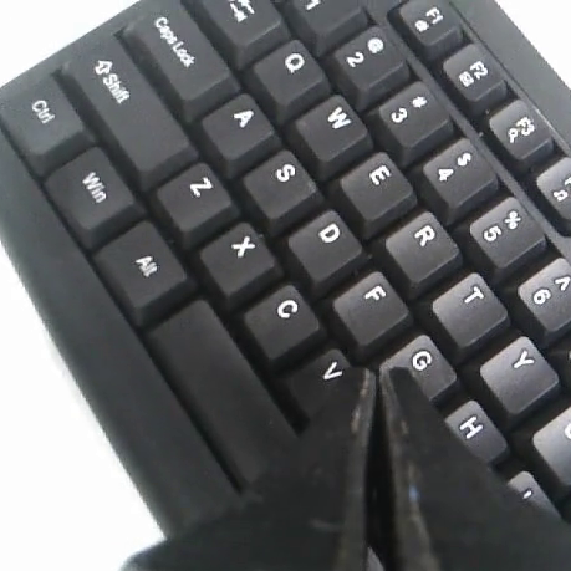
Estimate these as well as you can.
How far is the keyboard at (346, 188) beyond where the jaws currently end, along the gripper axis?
Looks like 1.9 inches.
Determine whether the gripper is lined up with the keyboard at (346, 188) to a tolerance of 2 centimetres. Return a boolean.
False
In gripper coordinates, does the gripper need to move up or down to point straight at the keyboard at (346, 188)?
Move the gripper up.
